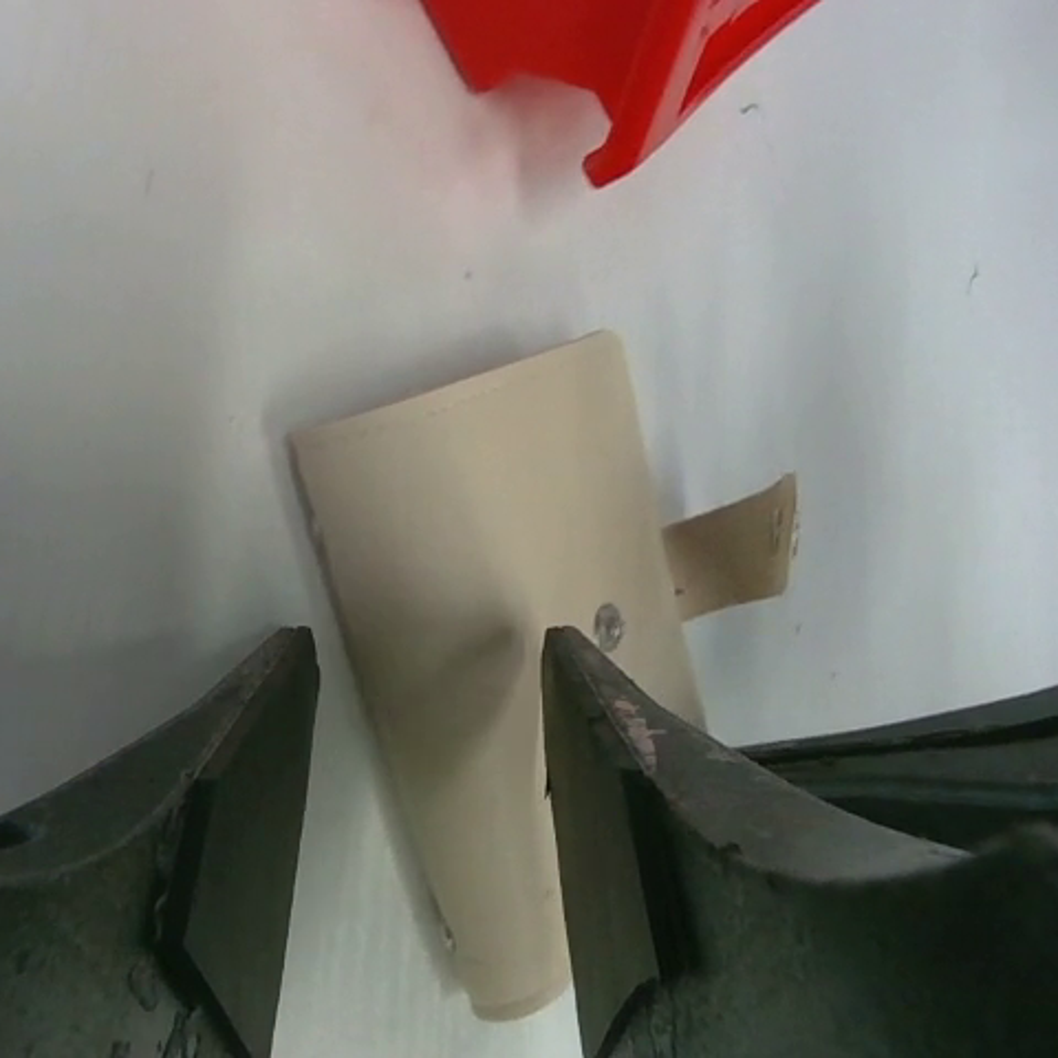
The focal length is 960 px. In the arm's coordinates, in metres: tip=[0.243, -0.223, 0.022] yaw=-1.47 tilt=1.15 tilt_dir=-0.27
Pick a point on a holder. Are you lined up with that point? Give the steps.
Holder: pixel (481, 508)
Going straight down, the gripper lands at: (407, 651)
Gap right in the image ≈ 0.009 m
Gap up in the image ≈ 0.023 m
Image right, in the arm's axes = (cos(yaw), sin(yaw)) = (cos(-1.47), sin(-1.47)) = (0.101, -0.995)
Image up, in the arm's axes = (-sin(yaw), cos(yaw)) = (0.995, 0.101)
Move = gap right * image right + gap up * image up = 0.009 * (0.101, -0.995) + 0.023 * (0.995, 0.101) = (0.024, -0.007) m
Goal = tip + move = (0.243, -0.223) + (0.024, -0.007) = (0.267, -0.230) m
Length of the move = sqrt(0.024^2 + (-0.007)^2) = 0.025 m
Lined up (within 0.02 m)? 0.025 >= 0.02, so no
